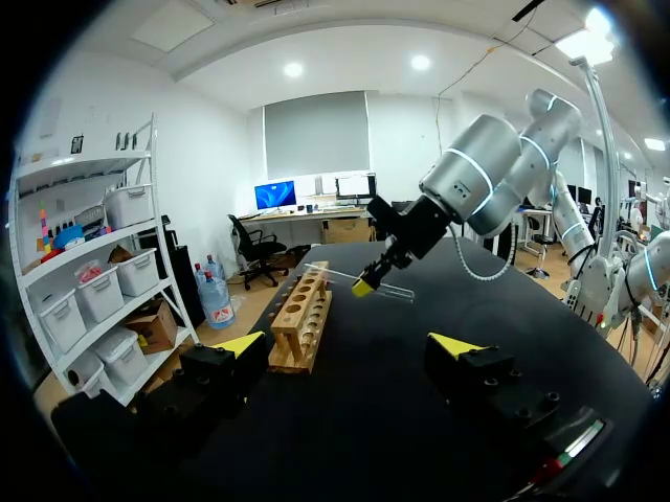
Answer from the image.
Is the point at (254, 290) less than 1 m from the camera? Return a boolean.
Answer: False
Looking at this photo, is the point at (424, 154) farther from the camera than the point at (376, 391)? Return a boolean.
Answer: True
Roughly how far is the point at (424, 154) from the point at (376, 391) in the actual scene in m? Round it.
Answer: 3.1 m.
Please tell me the depth of the point at (324, 266) as seen from the camera. Measure in m. Round it.
Answer: 0.4 m.
